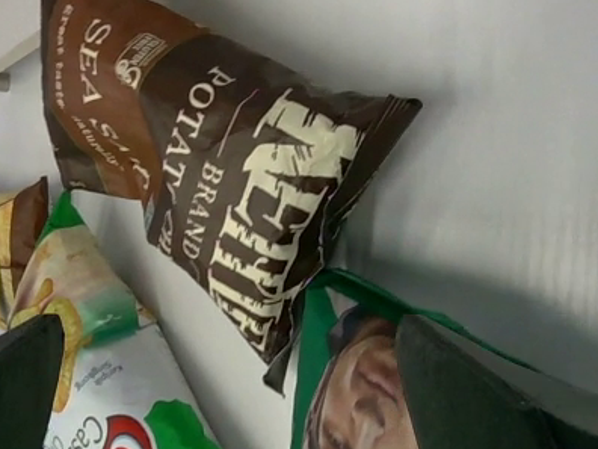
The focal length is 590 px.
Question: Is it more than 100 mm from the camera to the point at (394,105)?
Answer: yes

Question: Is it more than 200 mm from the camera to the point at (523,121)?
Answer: yes

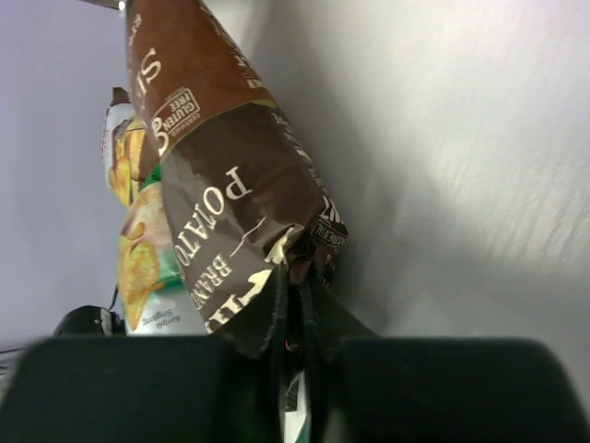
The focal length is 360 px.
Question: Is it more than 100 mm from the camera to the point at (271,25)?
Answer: yes

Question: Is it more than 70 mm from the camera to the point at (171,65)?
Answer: yes

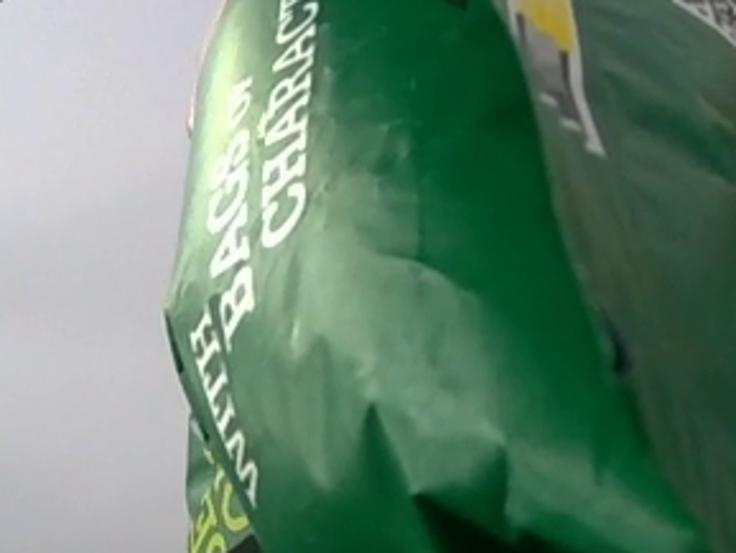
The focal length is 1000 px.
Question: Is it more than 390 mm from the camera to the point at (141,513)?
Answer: yes

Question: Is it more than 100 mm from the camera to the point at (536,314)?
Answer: no

